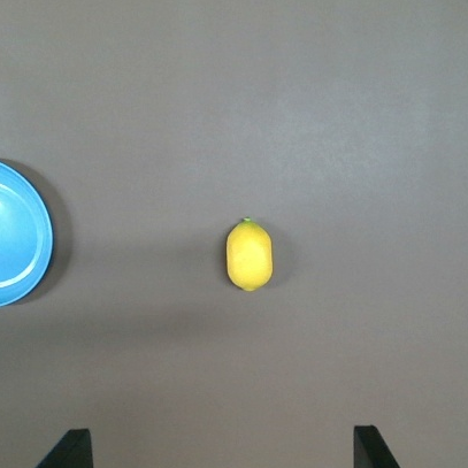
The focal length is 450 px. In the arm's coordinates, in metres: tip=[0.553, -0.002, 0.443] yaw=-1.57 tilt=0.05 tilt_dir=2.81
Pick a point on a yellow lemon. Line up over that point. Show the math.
Yellow lemon: at (248, 240)
Spot straight below the gripper: (246, 267)
Gap right in the picture ≈ 0.002 m
Gap up in the picture ≈ 0.032 m
Picture right, in the arm's axes = (cos(yaw), sin(yaw)) = (cos(-1.57), sin(-1.57)) = (0.001, -1.000)
Picture up, in the arm's axes = (-sin(yaw), cos(yaw)) = (1.000, 0.001)
Move = gap right × picture right + gap up × picture up = 0.002 × (0.001, -1.000) + 0.032 × (1.000, 0.001) = (0.032, -0.002) m
New position = tip + move = (0.553, -0.002) + (0.032, -0.002) = (0.585, -0.004) m
Distance to move = √(0.032² + (-0.002)²) = 0.032 m
Lined up already (within 0.02 m)? 0.032 ≥ 0.02, so no
